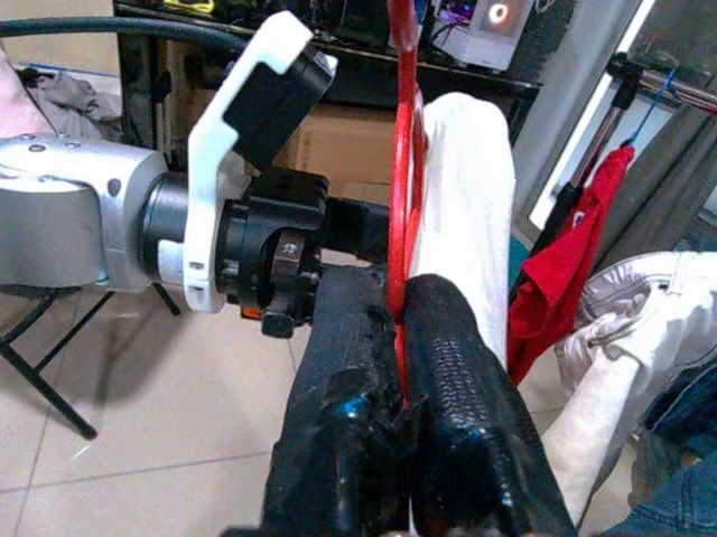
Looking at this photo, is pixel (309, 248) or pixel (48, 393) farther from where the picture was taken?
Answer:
Pixel (48, 393) is farther.
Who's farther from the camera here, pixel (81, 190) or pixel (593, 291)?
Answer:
The farther one is pixel (593, 291).
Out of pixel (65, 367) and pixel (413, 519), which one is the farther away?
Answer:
Farther: pixel (65, 367)
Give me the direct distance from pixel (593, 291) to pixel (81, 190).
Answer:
~0.536 meters
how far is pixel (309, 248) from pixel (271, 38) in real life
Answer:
Close to 0.077 meters.
